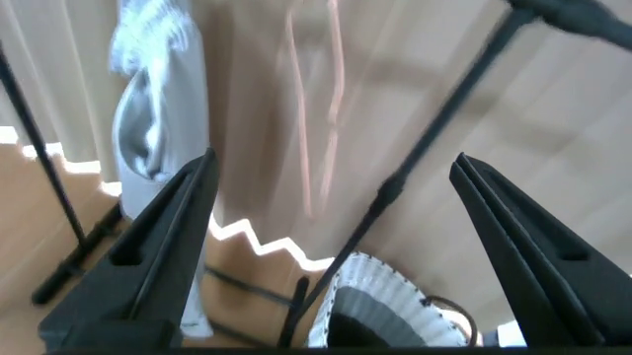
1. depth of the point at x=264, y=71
26in.
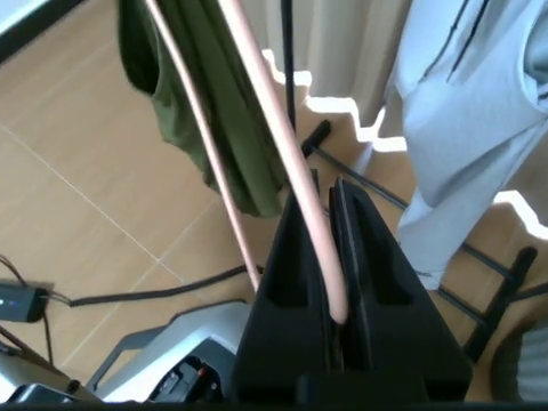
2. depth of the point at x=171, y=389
32in.
